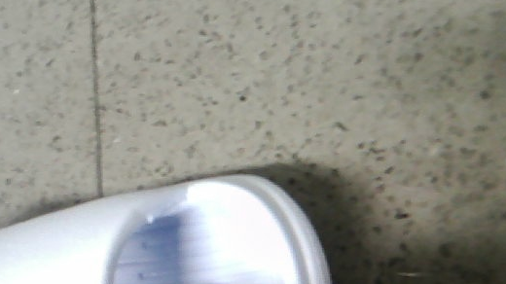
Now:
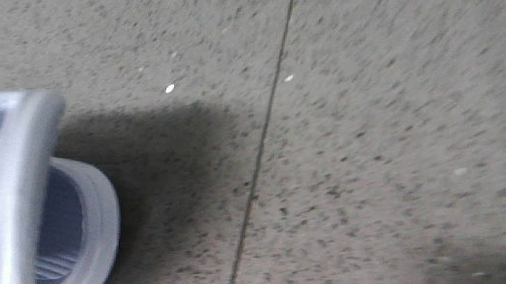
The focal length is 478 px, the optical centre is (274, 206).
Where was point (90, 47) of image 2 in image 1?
out of view
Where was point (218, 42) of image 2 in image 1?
[14, 105]
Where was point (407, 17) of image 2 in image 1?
[252, 26]
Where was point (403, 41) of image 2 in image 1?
[254, 59]
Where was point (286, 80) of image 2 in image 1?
[114, 141]
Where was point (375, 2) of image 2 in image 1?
[205, 13]
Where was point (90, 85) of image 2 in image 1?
out of view
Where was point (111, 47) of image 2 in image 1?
out of view
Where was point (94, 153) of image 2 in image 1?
out of view
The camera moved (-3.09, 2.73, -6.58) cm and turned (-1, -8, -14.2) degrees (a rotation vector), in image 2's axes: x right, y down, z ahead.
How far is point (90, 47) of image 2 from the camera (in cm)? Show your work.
Match in image 1: out of view, so can't triangulate
Estimated depth ≈ 31.6 cm
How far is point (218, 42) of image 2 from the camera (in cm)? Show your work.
Match in image 1: (14, 105)
Lens distortion: small
Without the rotation = (14, 105) rotated by (1, 8, 14.2) degrees = (124, 53)
Disparity in x = 124 - 218 = -94 px
Pixels from centre = 124 - 274 = -150 px
Depth = (focal length * move right - pixels from centre * move ahead) / disparity = (478 * (-3.09) - (-150) * (-6.58)) / (-94) = (-1477.02 - 987) / (-94) = -2464.02 / (-94) = 26.2 cm
